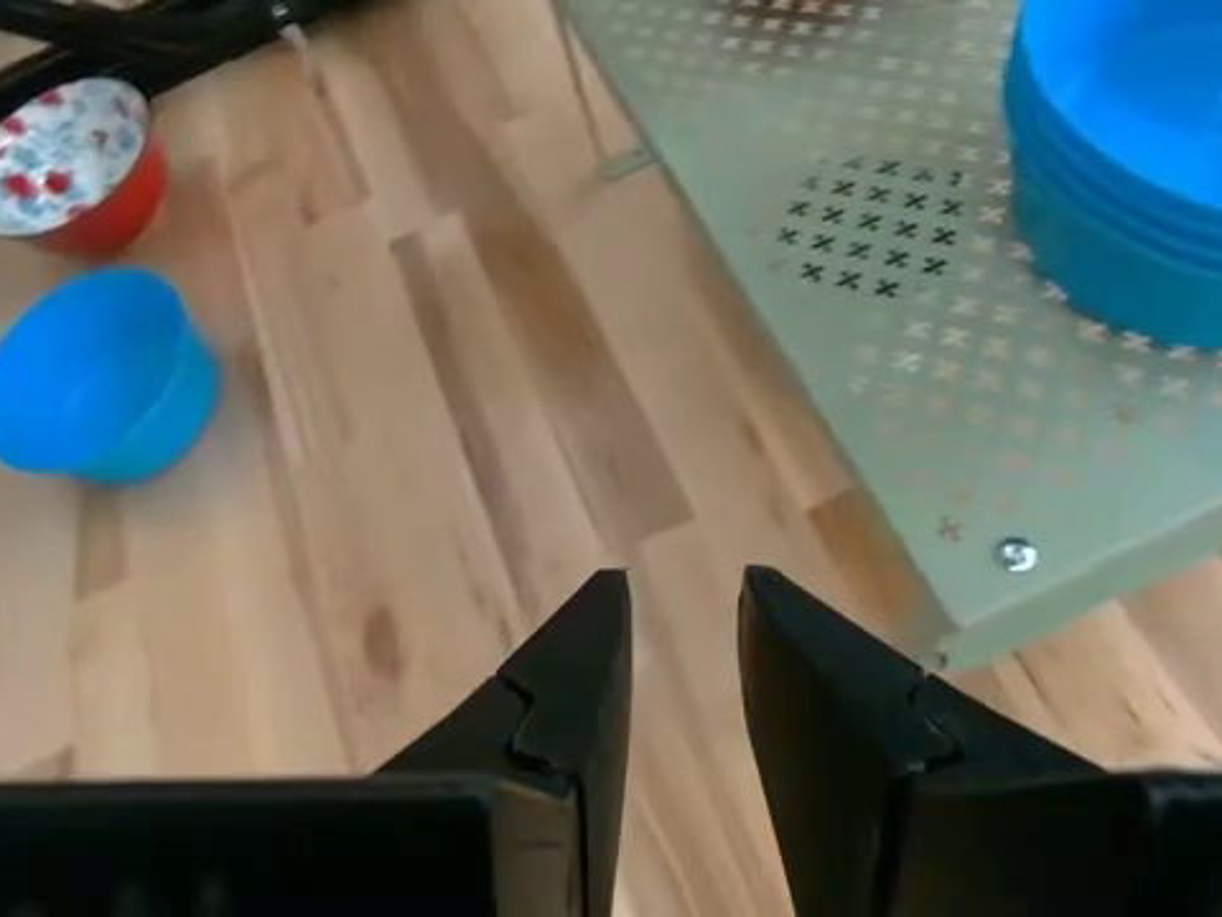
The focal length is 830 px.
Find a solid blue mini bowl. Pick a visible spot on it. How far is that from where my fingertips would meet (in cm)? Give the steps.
Where the fingertips would meet: at (693, 602), depth ≈ 10.9 cm
Solid blue mini bowl: at (98, 396), depth ≈ 46.9 cm
Forward = object depth − fingertip depth = 46.9 − 10.9 = 36.0 cm
Right of the fingertips ≈ -30.6 cm
Down from the fingertips ≈ -5.6 cm
Distance = √(forward² + right² + down²) = √(36.0² + (-30.6)² + (-5.6)²) = 47.6 cm
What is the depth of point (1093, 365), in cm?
22.3
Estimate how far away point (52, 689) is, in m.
0.402
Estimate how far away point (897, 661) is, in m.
0.077
